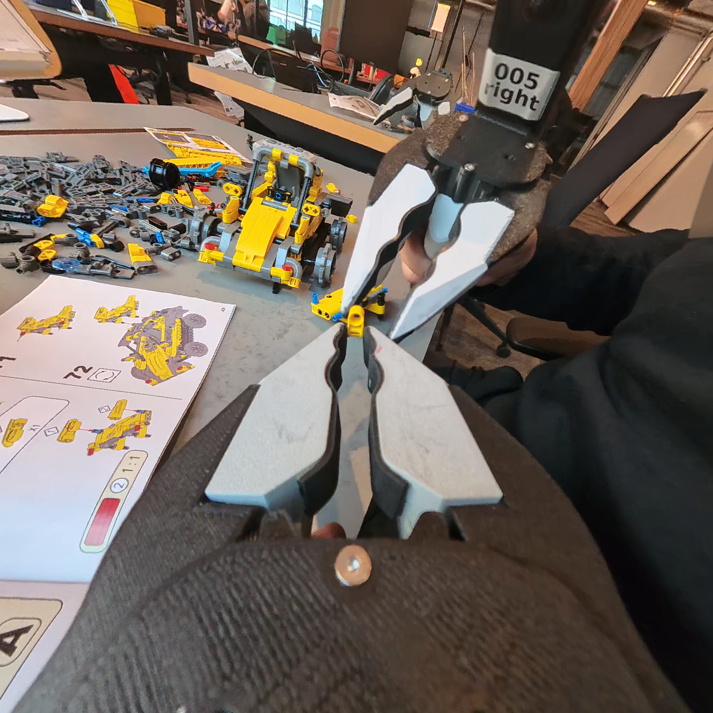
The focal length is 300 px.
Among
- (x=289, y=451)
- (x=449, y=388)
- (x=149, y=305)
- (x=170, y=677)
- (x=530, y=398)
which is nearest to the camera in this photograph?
(x=170, y=677)

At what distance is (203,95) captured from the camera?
398.3cm

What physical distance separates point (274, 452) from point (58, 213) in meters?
0.349

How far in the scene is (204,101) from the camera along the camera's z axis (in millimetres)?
3835

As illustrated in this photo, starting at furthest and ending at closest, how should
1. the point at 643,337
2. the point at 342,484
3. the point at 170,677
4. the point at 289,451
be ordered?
the point at 643,337 → the point at 342,484 → the point at 289,451 → the point at 170,677

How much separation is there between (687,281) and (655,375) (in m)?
0.070

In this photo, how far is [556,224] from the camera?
3.218 ft

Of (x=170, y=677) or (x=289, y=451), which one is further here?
(x=289, y=451)

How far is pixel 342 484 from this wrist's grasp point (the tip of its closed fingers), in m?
0.085

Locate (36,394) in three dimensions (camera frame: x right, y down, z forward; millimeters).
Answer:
(-157, 19, 147)

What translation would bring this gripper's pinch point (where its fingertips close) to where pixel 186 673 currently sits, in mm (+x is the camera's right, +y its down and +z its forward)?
(-22, 57, -113)

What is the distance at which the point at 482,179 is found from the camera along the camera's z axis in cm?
16.9

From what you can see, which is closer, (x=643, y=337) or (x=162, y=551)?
(x=162, y=551)

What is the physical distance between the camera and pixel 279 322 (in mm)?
244

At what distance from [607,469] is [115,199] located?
47.0 cm

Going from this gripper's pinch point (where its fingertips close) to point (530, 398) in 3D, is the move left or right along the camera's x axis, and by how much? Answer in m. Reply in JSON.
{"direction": "right", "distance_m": 0.145}

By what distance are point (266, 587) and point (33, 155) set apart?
21.65 inches

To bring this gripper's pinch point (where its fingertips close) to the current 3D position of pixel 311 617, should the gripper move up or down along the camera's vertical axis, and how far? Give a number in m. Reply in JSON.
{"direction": "down", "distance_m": 0.053}

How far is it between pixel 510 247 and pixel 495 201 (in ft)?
0.114

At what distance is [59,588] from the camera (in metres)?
0.106

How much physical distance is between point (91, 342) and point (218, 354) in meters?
0.073

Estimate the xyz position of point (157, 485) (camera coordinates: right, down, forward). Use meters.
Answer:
(-0.044, 0.028, 0.066)

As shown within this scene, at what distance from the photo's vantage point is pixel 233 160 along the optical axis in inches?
18.48

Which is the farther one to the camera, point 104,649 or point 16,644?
point 16,644

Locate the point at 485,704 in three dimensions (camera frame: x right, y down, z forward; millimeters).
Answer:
(16, 43, 37)

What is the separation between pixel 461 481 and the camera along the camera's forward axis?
6.7 centimetres

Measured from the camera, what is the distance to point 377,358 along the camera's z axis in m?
0.107
